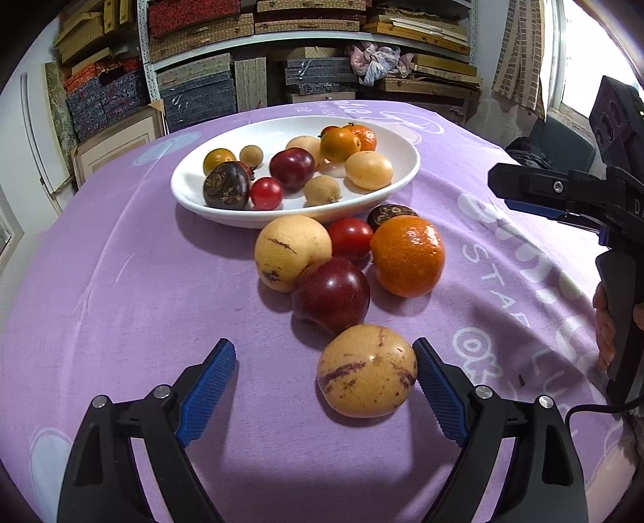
Q: Down or up in the picture: which way must the streaked pepino melon go to end up at the red tomato seen at x=350, y=237?
A. down
B. up
A: B
Q: Is the dark plum thinner than 2 centimetres across?
A. Yes
B. No
A: B
Q: The streaked pepino melon is the goal; which way does the red tomato seen at x=350, y=237 move relative to the camera: farther or closer?
A. farther
B. closer
A: B
Q: the move from the dark plum seen at x=331, y=293 to the streaked pepino melon seen at x=366, y=369 in camera left/right, up/down, forward/back?
A. 1.3 centimetres to the right / 2.8 centimetres down / 2.5 centimetres back
B. 1.3 centimetres to the right / 2.8 centimetres up / 2.5 centimetres back
A: A
Q: To bring the streaked pepino melon over to the mandarin, does the robot need to move it down or up in the image?
A. up
B. down
A: A
